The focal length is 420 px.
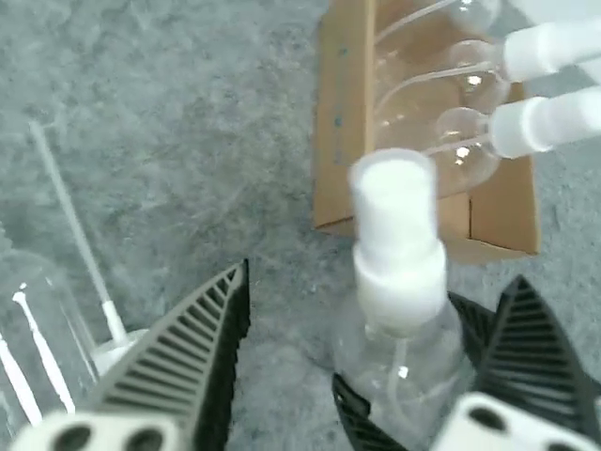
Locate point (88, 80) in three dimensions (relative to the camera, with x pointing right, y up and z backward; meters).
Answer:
(-0.095, 0.068, -0.193)

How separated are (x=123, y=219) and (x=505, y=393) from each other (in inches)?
6.38

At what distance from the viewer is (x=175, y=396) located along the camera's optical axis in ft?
0.273

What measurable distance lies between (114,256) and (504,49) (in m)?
0.213

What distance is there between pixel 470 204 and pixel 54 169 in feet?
0.814

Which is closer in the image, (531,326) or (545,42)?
(531,326)

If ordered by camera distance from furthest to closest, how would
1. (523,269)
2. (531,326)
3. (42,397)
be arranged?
(523,269), (42,397), (531,326)

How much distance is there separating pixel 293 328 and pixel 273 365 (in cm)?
2.0

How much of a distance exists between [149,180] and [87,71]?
5.6 centimetres

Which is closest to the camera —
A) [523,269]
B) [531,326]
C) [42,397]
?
[531,326]

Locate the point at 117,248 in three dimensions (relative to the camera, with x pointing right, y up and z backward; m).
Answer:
(-0.079, -0.008, -0.185)

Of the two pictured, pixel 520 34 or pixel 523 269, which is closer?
pixel 520 34

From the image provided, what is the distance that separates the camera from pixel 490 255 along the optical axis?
0.824 feet

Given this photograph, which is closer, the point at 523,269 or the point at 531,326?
the point at 531,326

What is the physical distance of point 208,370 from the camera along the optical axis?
90mm

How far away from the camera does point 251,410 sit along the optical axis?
200 millimetres

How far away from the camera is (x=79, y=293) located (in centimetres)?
17.5

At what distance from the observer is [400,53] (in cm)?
26.8

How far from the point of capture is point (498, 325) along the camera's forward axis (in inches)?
4.01

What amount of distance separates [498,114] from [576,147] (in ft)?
0.721

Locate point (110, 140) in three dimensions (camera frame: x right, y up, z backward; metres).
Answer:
(-0.085, 0.040, -0.192)

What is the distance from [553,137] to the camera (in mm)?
184

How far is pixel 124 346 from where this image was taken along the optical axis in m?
0.178
